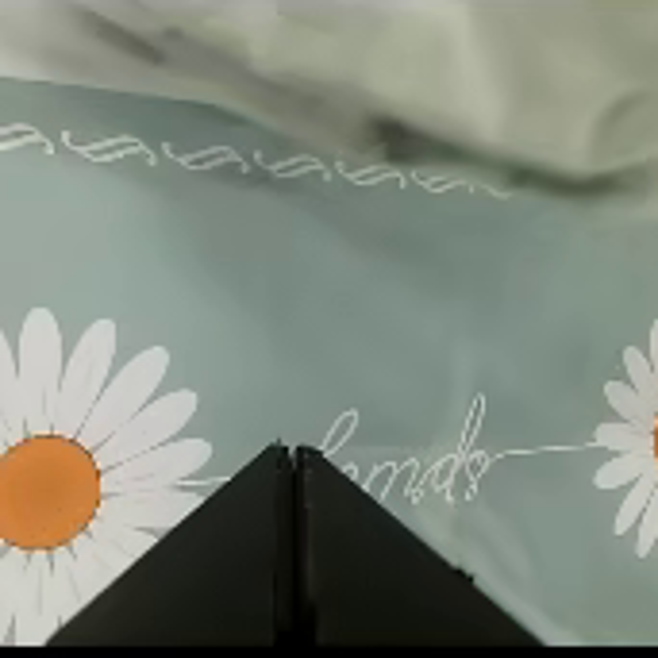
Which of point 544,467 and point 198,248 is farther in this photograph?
point 544,467

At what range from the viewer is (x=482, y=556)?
0.399m

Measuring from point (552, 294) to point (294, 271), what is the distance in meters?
0.132

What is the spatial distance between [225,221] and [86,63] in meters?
0.070

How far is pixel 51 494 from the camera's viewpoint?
0.300 metres

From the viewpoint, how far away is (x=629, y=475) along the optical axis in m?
0.446

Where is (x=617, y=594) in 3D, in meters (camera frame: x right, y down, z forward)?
(0.138, 0.128, 0.445)

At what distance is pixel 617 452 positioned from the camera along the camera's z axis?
17.35 inches

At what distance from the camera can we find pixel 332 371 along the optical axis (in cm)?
35.5

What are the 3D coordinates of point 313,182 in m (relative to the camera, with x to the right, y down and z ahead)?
(-0.006, -0.055, 0.347)

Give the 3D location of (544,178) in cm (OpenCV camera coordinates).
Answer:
(9.4, -6.6, 40.8)

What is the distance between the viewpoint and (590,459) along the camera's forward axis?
43.2cm

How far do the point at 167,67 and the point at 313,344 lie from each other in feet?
0.370

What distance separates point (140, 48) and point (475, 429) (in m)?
0.204

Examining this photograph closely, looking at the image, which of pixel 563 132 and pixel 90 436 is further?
pixel 563 132

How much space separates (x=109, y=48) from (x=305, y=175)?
3.30 inches

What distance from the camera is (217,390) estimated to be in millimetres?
330

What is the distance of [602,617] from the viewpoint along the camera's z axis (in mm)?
440

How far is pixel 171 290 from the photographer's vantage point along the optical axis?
0.320 metres

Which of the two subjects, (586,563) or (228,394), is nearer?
(228,394)

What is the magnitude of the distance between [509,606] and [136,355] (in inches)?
8.20
